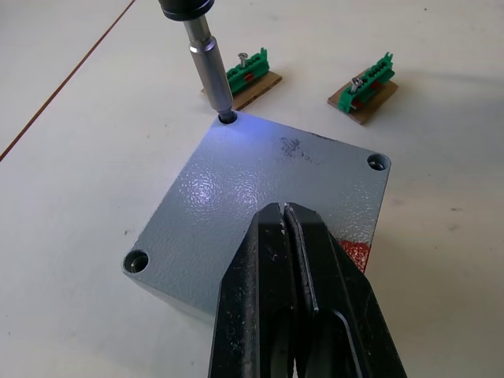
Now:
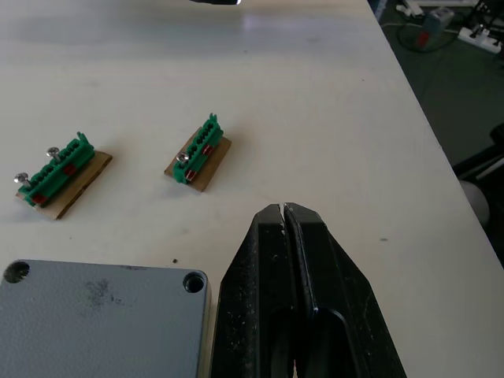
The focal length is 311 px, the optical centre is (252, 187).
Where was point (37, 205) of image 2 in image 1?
[216, 102]
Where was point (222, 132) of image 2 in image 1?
[393, 73]
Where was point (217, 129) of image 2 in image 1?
[389, 70]
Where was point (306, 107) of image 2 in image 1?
[487, 70]
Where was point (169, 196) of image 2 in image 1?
[329, 120]
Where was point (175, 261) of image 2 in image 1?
hidden
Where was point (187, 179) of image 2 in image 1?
[352, 106]
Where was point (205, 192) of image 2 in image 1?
[364, 126]
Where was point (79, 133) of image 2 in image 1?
[262, 49]
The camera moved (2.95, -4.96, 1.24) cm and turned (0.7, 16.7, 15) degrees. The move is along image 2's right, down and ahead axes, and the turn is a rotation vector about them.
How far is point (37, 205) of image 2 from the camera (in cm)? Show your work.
Same point in image 1: (216, 102)
Lens distortion: small
Without the rotation = (216, 102) rotated by (-0.7, -16.7, -15) degrees = (96, 124)
Shift in y = 124 - 205 = -81 px
Pixels from centre = 124 - 187 = -63 px
Depth = (focal length * move down - pixels from centre * move ahead) / shift = (311 * (-4.96) - (-63) * 1.24) / (-81) = (-1542.56 - (-78.12)) / (-81) = -1464.44 / (-81) = 18.1 cm
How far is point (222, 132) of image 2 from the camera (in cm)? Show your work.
Same point in image 1: (393, 73)
Lens distortion: small
Without the rotation = (393, 73) rotated by (-0.7, -16.7, -15) degrees = (264, 66)
Shift in y = 66 - 132 = -66 px
Pixels from centre = 66 - 187 = -121 px
Depth = (focal length * move down - pixels from centre * move ahead) / shift = (311 * (-4.96) - (-121) * 1.24) / (-66) = (-1542.56 - (-150.04)) / (-66) = -1392.52 / (-66) = 21.1 cm
